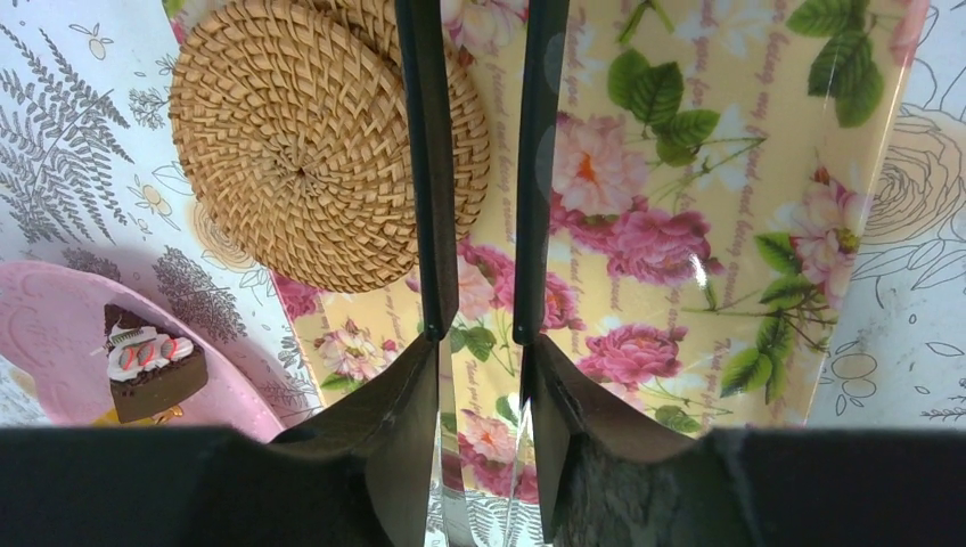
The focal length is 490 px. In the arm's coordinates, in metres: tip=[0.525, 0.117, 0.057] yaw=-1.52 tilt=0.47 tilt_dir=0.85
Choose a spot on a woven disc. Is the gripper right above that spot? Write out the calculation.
Woven disc: pixel (289, 108)
Spot straight below the gripper: (525, 271)
Error right in the picture ≈ -0.078 m
Error up in the picture ≈ 0.057 m
Picture right, in the arm's axes = (cos(yaw), sin(yaw)) = (cos(-1.52), sin(-1.52)) = (0.051, -0.999)
Picture up, in the arm's axes = (-sin(yaw), cos(yaw)) = (0.999, 0.051)
Move = error right * picture right + error up * picture up = -0.078 * (0.051, -0.999) + 0.057 * (0.999, 0.051) = (0.053, 0.081) m
Goal = tip + move = (0.525, 0.117) + (0.053, 0.081) = (0.578, 0.198) m
Distance to move = sqrt(0.053^2 + 0.081^2) = 0.097 m
Lined up (within 0.02 m)? 0.097 >= 0.02, so no
